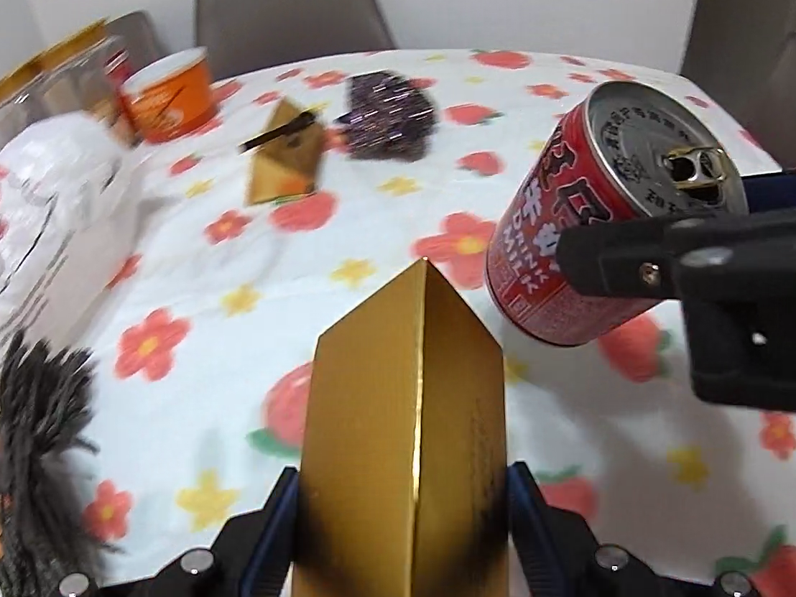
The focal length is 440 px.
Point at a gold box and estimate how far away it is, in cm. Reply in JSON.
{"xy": [403, 511], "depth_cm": 6.8}
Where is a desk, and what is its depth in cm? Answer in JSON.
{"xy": [547, 80], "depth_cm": 42.1}
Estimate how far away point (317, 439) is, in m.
0.10
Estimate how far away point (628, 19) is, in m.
0.77
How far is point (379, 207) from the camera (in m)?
0.29
